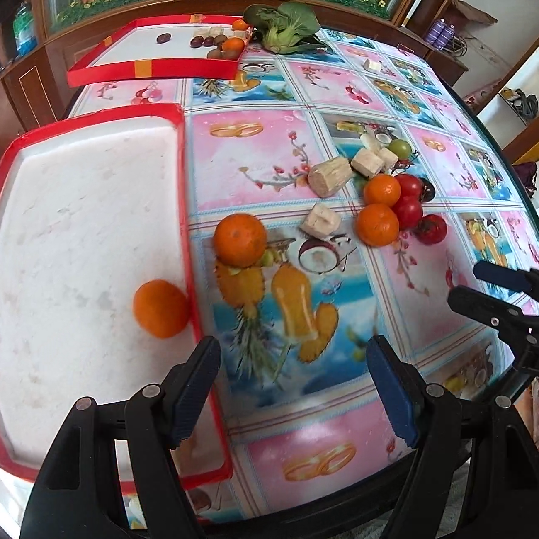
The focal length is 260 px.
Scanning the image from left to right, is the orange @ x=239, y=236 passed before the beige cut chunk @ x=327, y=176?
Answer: yes
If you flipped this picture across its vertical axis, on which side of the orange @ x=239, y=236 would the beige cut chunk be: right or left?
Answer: left
